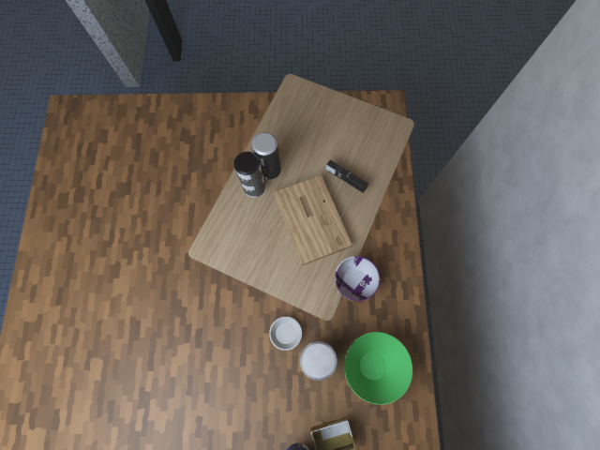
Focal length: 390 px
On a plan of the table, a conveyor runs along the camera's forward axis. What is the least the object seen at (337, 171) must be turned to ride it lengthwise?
53 degrees

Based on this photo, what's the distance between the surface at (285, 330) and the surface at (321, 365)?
15 cm

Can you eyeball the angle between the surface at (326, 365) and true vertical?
90 degrees

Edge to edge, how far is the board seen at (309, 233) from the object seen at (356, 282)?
3 cm

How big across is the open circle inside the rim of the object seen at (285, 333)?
6 cm

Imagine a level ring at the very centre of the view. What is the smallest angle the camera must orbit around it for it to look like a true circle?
17 degrees

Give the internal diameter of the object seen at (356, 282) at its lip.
9 cm

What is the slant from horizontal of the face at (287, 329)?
1 degree

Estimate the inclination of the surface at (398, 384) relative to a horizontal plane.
59 degrees

